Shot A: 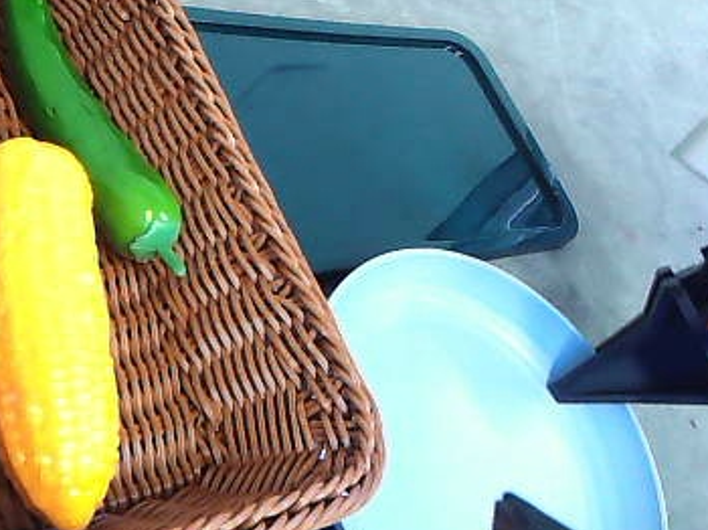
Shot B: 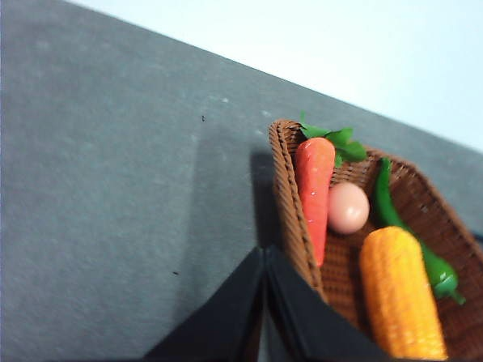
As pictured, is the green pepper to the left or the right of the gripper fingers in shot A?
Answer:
left
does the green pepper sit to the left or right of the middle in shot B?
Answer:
right
